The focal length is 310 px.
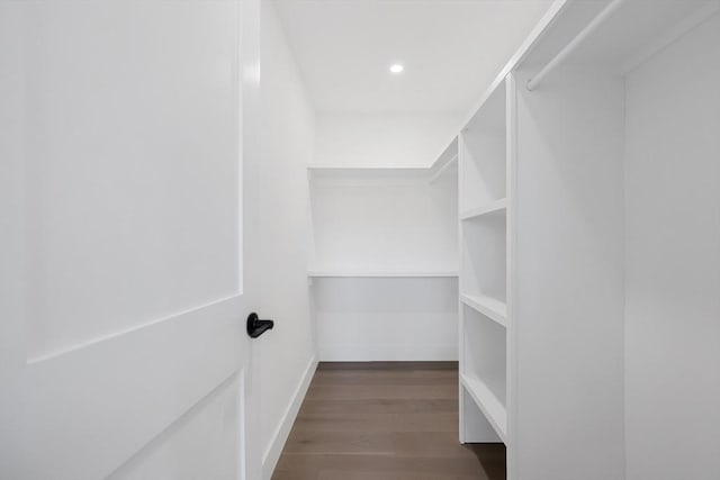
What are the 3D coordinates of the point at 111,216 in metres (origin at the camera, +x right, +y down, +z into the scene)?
(-0.35, -0.03, 0.43)

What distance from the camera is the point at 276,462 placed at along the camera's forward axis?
161 centimetres

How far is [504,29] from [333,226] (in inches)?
80.1

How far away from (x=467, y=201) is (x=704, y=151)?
978 mm

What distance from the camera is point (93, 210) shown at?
0.41 metres

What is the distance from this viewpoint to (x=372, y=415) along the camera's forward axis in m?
2.06

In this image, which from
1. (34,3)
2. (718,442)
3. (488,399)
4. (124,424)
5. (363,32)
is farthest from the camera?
(363,32)

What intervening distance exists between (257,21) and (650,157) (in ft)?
4.40

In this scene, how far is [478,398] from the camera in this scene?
1.49 metres

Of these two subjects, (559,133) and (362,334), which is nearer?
(559,133)

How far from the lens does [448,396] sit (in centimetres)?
232

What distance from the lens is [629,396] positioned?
1092 millimetres

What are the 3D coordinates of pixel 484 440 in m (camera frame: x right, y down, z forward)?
(0.72, 1.16, 1.78)

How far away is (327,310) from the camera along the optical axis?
10.0 ft

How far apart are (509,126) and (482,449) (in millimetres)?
1710

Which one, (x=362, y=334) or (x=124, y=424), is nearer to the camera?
(x=124, y=424)

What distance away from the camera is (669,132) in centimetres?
97

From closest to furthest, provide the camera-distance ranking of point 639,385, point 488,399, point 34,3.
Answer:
point 34,3 < point 639,385 < point 488,399

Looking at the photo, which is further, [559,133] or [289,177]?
[289,177]

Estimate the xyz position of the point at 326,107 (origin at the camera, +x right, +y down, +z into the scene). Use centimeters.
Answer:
(-32, -126, 292)

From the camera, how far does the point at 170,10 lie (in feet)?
1.80

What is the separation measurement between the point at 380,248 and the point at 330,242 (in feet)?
1.69

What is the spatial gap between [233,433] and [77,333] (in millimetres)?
523
